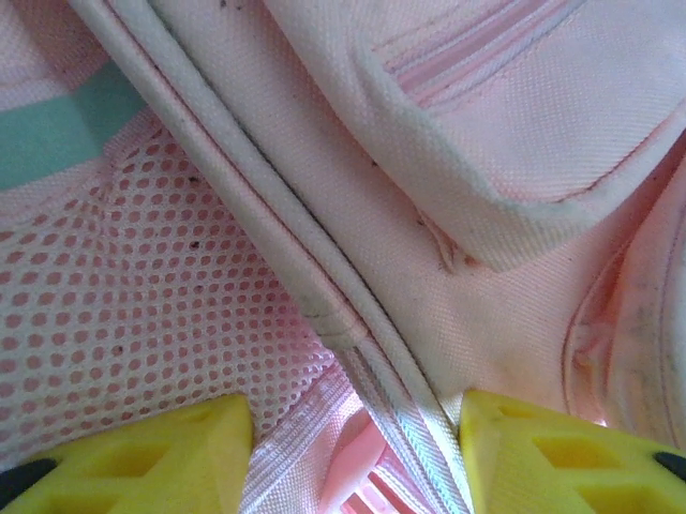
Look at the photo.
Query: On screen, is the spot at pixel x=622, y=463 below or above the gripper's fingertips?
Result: below
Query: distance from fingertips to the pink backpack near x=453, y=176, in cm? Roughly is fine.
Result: approximately 6 centimetres
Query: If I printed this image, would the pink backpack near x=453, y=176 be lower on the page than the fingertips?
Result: no
